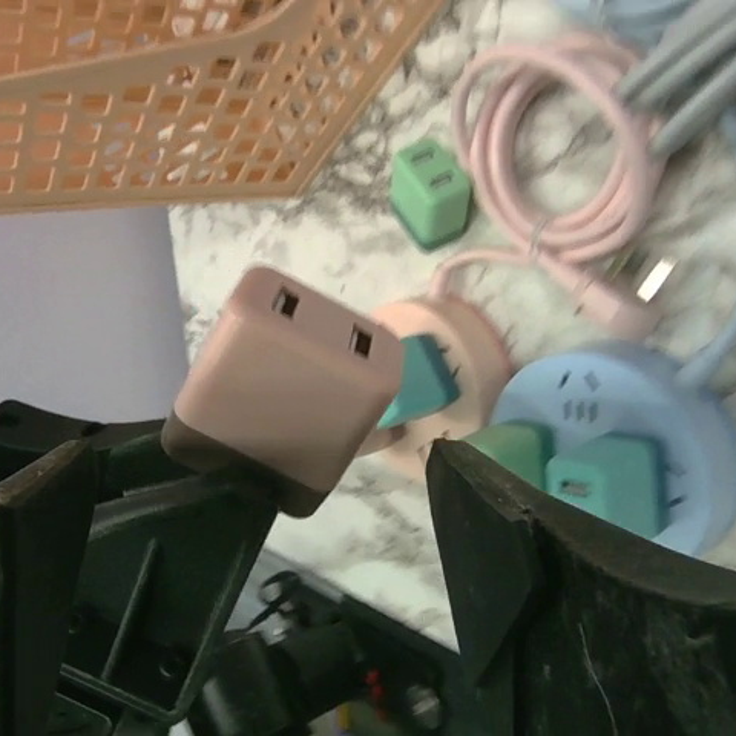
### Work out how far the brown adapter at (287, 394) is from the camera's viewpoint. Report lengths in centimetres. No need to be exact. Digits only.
14

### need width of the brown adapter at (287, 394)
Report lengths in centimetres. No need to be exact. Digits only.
4

